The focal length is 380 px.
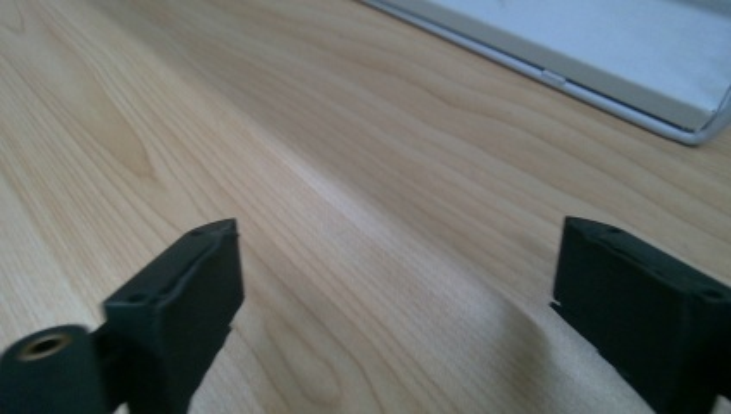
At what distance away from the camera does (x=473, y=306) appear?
11.9 cm

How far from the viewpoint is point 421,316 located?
11.8 cm
